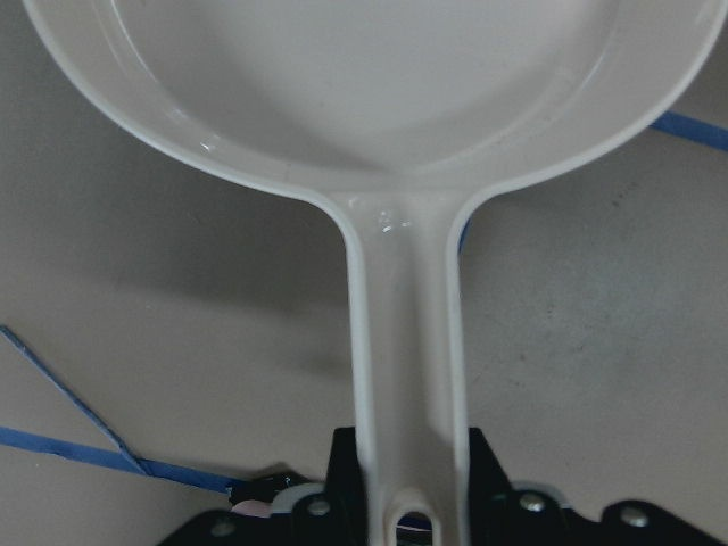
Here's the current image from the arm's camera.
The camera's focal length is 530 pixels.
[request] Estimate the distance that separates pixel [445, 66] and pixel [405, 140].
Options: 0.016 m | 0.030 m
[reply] 0.030 m
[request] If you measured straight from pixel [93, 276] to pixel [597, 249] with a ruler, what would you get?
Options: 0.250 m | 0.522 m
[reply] 0.250 m
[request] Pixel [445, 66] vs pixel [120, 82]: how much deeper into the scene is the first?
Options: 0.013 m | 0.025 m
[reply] 0.025 m
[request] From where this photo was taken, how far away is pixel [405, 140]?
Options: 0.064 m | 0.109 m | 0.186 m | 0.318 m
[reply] 0.186 m
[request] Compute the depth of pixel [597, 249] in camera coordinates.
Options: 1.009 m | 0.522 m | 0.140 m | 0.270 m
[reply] 0.270 m
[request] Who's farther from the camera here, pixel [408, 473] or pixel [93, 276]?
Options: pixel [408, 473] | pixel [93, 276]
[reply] pixel [93, 276]
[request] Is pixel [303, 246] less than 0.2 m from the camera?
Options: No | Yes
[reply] No
